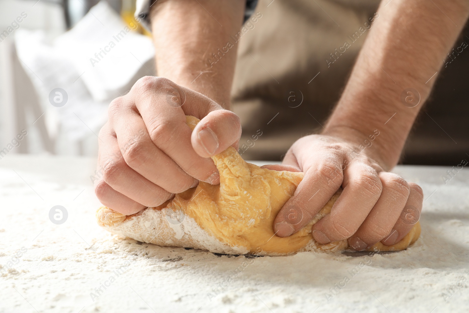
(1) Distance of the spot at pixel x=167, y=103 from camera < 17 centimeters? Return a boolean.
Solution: False
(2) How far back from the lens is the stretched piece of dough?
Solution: 37.2 centimeters
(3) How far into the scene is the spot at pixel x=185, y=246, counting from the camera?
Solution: 39.4 centimeters
